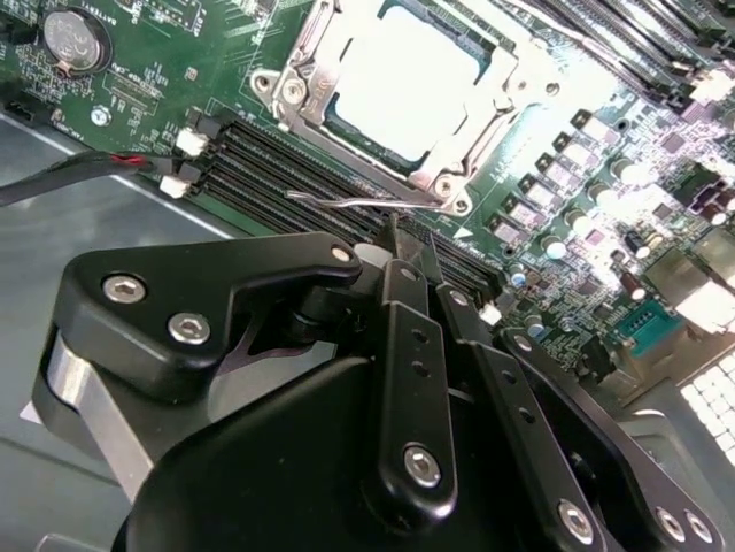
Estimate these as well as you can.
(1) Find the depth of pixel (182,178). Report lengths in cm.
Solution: 17.9 centimetres
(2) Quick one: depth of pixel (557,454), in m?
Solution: 0.078 metres
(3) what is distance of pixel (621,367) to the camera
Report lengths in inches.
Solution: 8.2 inches
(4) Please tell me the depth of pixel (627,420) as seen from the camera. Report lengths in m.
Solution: 0.193 metres
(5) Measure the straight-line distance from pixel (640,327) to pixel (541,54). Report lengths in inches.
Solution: 5.3 inches
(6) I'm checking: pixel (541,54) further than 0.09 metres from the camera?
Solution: Yes
